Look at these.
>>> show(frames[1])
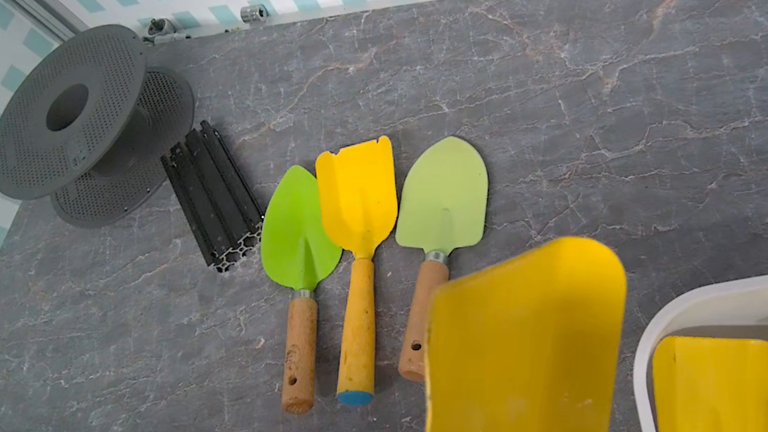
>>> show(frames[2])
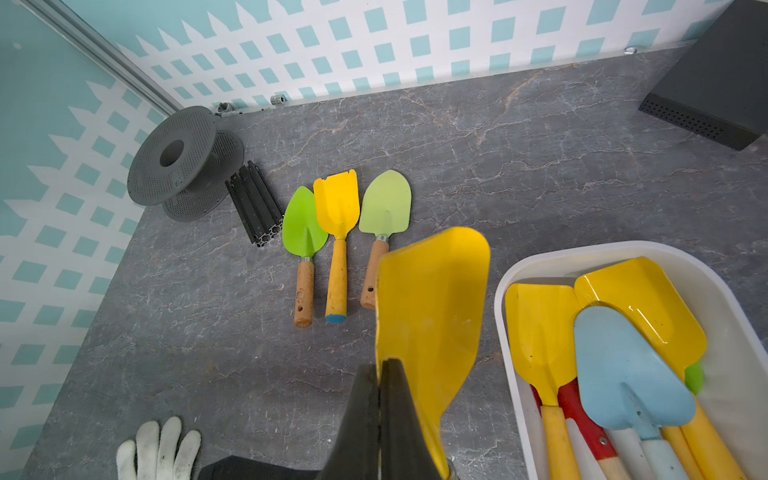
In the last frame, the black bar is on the left.
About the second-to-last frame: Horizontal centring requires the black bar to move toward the right.
